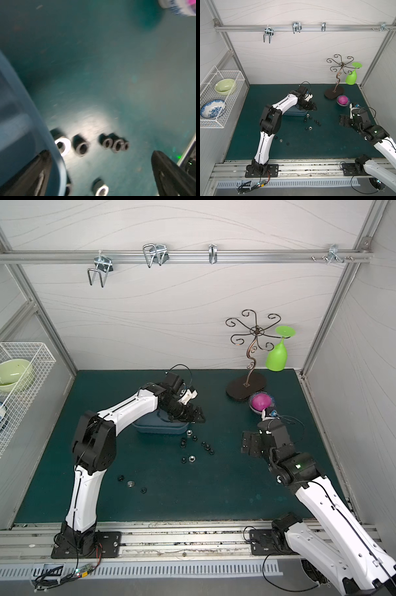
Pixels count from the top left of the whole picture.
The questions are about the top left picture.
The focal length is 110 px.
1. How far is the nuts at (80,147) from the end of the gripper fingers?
Approx. 7.7 cm.
